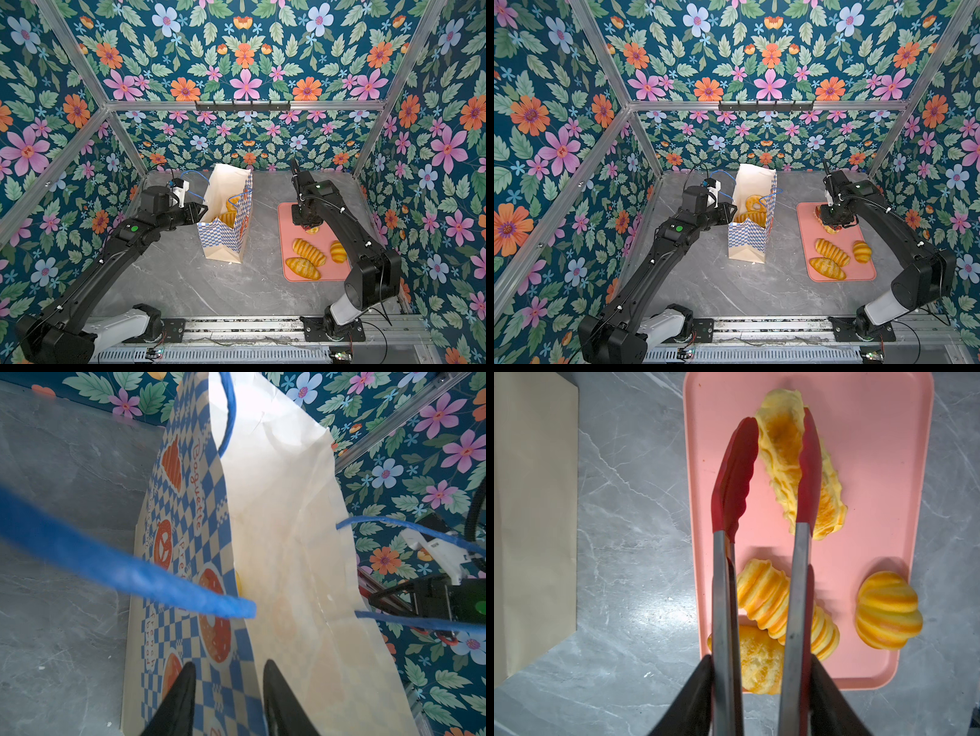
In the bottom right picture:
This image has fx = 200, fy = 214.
The distance from the camera to the glossy yellow oblong toy loaf at (782,441) is 7.6 in.
Between the flat pink tray at (878,467) and point (620,556), the nearer to the camera turns out to be the flat pink tray at (878,467).
The photo places point (765,707) at a depth of 12.0 in.
In camera coordinates, point (585,696) has a depth of 12.7 in.
Seen from the camera, point (687,565) lies at a depth of 10.6 in.
Point (957,582) sits 9.6 in from the camera.
The flat pink tray at (878,467) and the glossy yellow oblong toy loaf at (782,441) sit about 5.0 in from each other.
The camera sees point (975,627) at a depth of 10.0 in.
